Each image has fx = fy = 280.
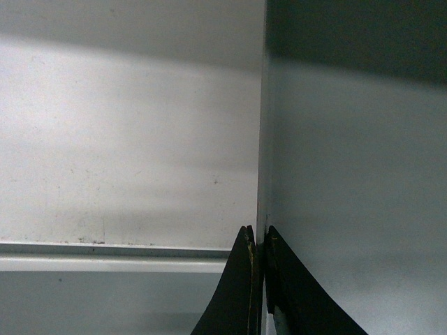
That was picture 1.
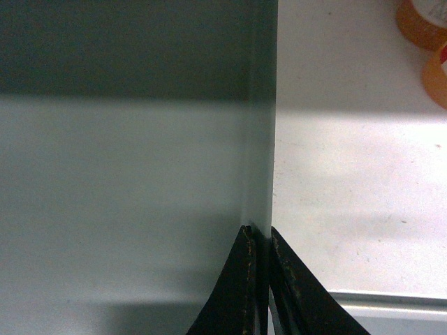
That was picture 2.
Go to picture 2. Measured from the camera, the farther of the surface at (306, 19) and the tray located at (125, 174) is the surface at (306, 19).
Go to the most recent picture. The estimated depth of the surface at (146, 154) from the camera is 120 mm.
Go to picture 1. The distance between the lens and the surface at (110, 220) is 176 mm.
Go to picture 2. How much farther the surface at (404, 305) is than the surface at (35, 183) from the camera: 61 mm.
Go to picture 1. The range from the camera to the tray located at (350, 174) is 115 mm.
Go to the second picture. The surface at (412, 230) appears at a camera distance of 188 mm.
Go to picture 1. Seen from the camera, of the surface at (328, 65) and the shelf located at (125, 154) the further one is the shelf located at (125, 154).
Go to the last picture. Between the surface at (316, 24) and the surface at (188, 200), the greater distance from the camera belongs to the surface at (316, 24).
